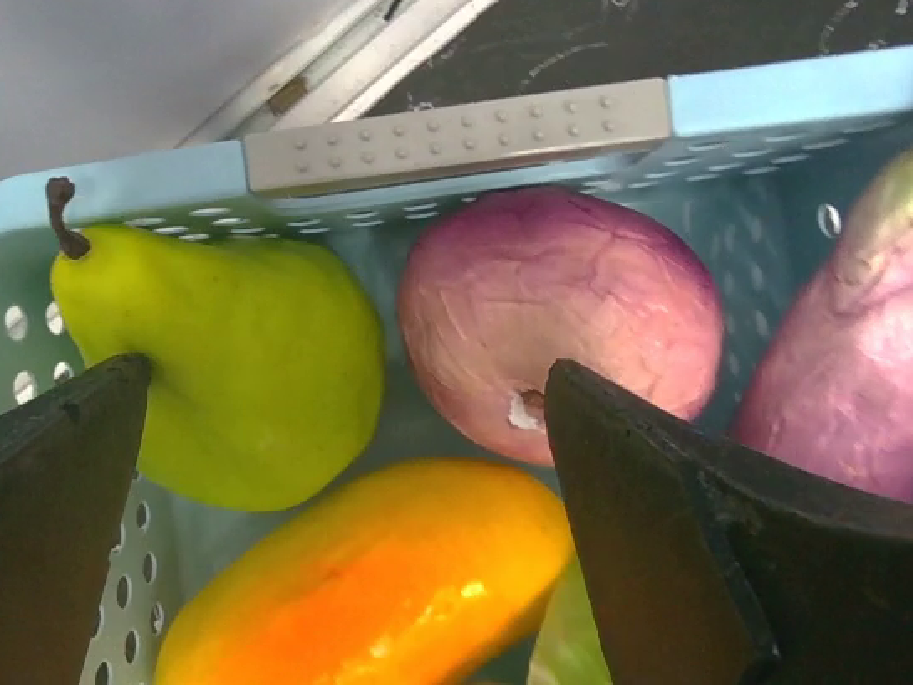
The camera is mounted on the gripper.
what's the side-to-side gap from the fingers to the pear at pixel (245, 359)
Measure in cm. Digits only. Use signs: + is right.
Answer:
-2.0
Where in the image do you see the basket, and how far from the camera (in cm)?
Answer:
(814, 81), 12.8 centimetres
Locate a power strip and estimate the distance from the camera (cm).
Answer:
not in view
